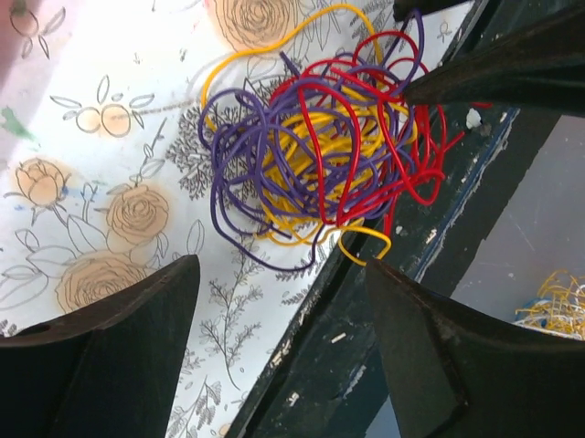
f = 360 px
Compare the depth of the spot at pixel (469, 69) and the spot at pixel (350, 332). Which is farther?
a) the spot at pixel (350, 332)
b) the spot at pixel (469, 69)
a
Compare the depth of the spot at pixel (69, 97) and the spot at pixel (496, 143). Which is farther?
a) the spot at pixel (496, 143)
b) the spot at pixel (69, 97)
a
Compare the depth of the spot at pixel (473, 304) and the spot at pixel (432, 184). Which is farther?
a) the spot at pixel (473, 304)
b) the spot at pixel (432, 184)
a
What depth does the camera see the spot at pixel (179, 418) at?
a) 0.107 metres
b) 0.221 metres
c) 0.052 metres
b
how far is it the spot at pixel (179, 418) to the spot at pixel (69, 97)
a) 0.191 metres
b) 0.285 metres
a
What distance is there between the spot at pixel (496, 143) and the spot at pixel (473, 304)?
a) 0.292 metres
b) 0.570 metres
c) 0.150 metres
c
